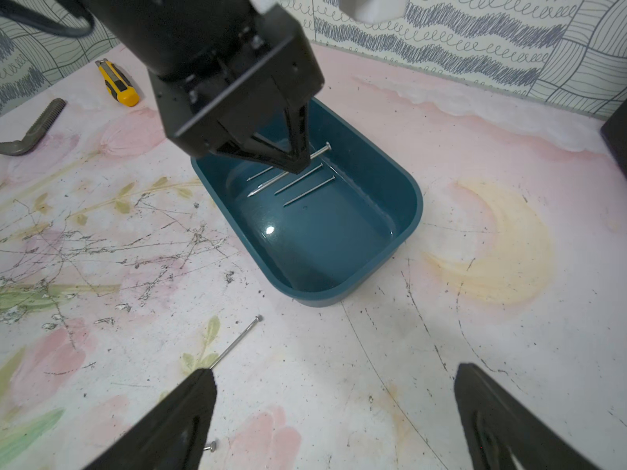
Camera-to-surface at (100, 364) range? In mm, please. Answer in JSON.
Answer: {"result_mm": 269}
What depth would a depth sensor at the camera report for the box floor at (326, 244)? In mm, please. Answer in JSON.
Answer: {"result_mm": 305}
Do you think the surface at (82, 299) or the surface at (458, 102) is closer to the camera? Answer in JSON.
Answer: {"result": "surface at (82, 299)"}
